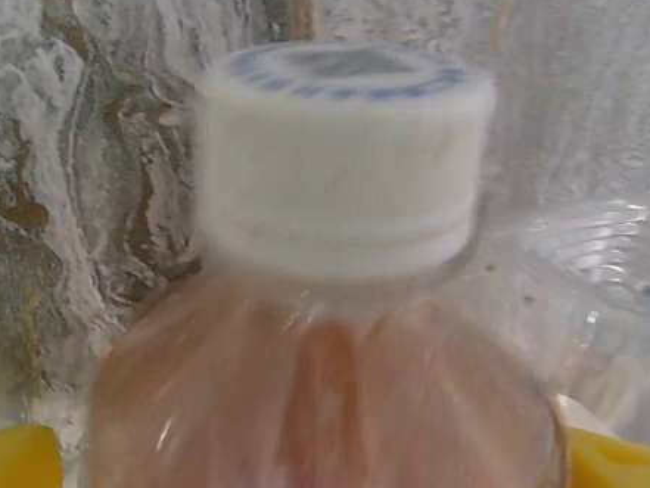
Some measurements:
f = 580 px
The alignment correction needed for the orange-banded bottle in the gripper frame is 0.3 cm to the right and 0.5 cm up.
